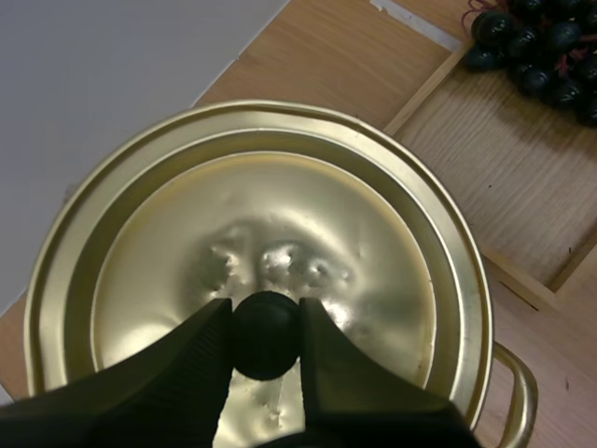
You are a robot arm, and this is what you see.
What's the z-distance of the gold lid located at (261,280) from the camera? Tell me briefly. It's about 0.144 m away.
Does point (225,262) or point (101,385) sit farther from the camera? Tell me briefly. That would be point (225,262).
What's the camera depth reading for point (16,313)? Tell me briefly. 0.294 m, roughly.
depth of point (459,134)
Tell me briefly. Point (459,134) sits about 0.267 m away.
Does point (224,353) lie beyond 0.25 m of the camera? True or false? false
Which is farther from the spot the photo was taken from, point (176,119) or point (511,213)? Tell me briefly. Point (511,213), it's more distant.
What's the spatial distance between point (101,385) and the gold lid located at (261,280)? Tell me briefly. The distance is about 0.081 m.
How far would I have to move to get from point (459,134) to point (511,213) in a straight line? Tell me briefly. approx 0.067 m
